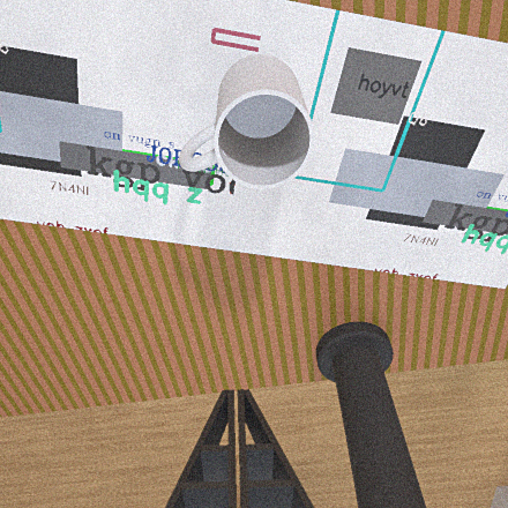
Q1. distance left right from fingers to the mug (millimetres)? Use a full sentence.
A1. The off-center distance of the mug from the gripper centerline is 25 mm right.

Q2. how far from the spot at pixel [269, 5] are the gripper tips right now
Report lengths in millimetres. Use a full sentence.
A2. The separation between the fingertips and the spot at pixel [269, 5] measures 351 mm.

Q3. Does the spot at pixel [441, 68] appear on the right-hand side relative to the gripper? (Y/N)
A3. Y

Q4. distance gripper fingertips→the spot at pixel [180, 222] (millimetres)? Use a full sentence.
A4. The gap from the gripper tips to the spot at pixel [180, 222] is around 377 mm.

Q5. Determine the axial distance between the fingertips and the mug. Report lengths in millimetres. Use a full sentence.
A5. Depth-wise, along the approach, the mug lies in front of the fingers by 342 mm.

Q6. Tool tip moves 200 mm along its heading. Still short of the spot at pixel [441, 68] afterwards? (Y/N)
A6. Y

